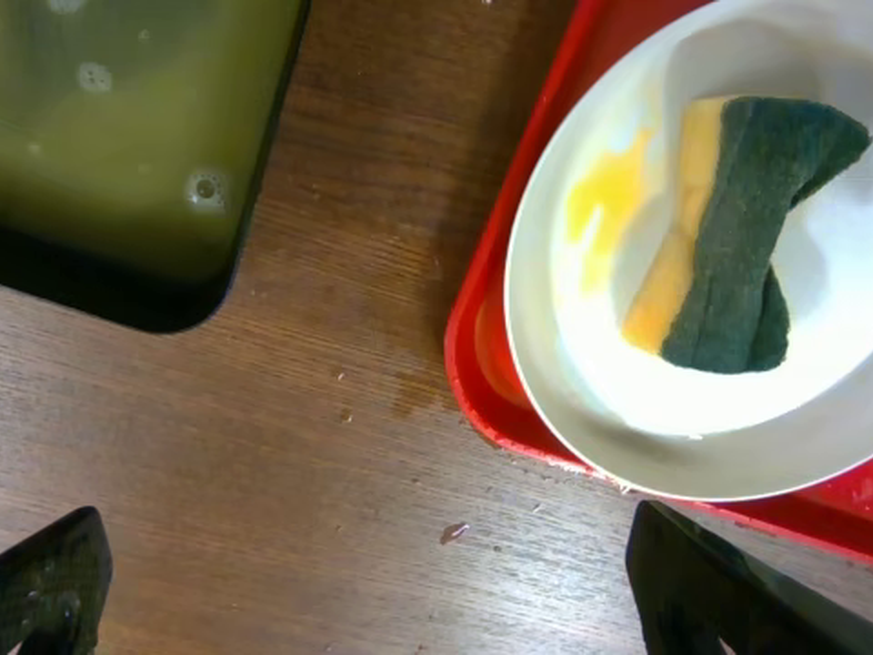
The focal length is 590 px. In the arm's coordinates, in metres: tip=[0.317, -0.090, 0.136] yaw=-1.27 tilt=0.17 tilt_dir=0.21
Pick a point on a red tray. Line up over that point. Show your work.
Red tray: pixel (870, 515)
Where the gripper would land: (366, 310)
Error right in the image ~ 0.230 m
Error up in the image ~ -0.096 m
Image right, in the arm's axes = (cos(yaw), sin(yaw)) = (cos(-1.27), sin(-1.27)) = (0.296, -0.955)
Image up, in the arm's axes = (-sin(yaw), cos(yaw)) = (0.955, 0.296)
Move = error right * image right + error up * image up = 0.230 * (0.296, -0.955) + (-0.096) * (0.955, 0.296) = (-0.024, -0.248) m
New position = tip + move = (0.317, -0.090) + (-0.024, -0.248) = (0.293, -0.338) m
Distance to move = sqrt((-0.024)**2 + (-0.248)**2) = 0.249 m
Lined up already (within 0.02 m)? 0.249 >= 0.02, so no
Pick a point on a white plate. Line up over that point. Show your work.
White plate: pixel (695, 435)
Where the gripper would land: (366, 310)
Error right in the image ~ 0.142 m
Error up in the image ~ -0.056 m
Image right, in the arm's axes = (cos(yaw), sin(yaw)) = (cos(-1.27), sin(-1.27)) = (0.296, -0.955)
Image up, in the arm's axes = (-sin(yaw), cos(yaw)) = (0.955, 0.296)
Move = error right * image right + error up * image up = 0.142 * (0.296, -0.955) + (-0.056) * (0.955, 0.296) = (-0.011, -0.152) m
New position = tip + move = (0.317, -0.090) + (-0.011, -0.152) = (0.306, -0.242) m
Distance to move = sqrt((-0.011)**2 + (-0.152)**2) = 0.152 m
Lined up already (within 0.02 m)? 0.152 >= 0.02, so no
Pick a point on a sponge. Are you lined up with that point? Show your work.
Sponge: pixel (768, 146)
Where the gripper would land: (366, 310)
Error right in the image ~ 0.130 m
Error up in the image ~ 0.063 m
Image right, in the arm's axes = (cos(yaw), sin(yaw)) = (cos(-1.27), sin(-1.27)) = (0.296, -0.955)
Image up, in the arm's axes = (-sin(yaw), cos(yaw)) = (0.955, 0.296)
Move = error right * image right + error up * image up = 0.130 * (0.296, -0.955) + 0.063 * (0.955, 0.296) = (0.099, -0.106) m
New position = tip + move = (0.317, -0.090) + (0.099, -0.106) = (0.416, -0.196) m
Distance to move = sqrt(0.099**2 + (-0.106)**2) = 0.145 m
Lined up (within 0.02 m)? 0.145 >= 0.02, so no
